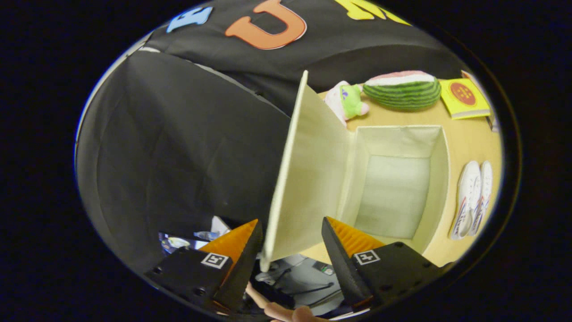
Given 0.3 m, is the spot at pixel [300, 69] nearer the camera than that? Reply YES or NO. NO
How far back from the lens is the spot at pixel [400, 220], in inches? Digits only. 10.7
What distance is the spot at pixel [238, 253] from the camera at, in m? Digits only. 0.079
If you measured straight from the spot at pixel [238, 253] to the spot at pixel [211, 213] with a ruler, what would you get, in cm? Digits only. 91.2
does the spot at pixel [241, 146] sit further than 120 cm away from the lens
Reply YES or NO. NO
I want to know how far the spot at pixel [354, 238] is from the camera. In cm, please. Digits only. 9.5
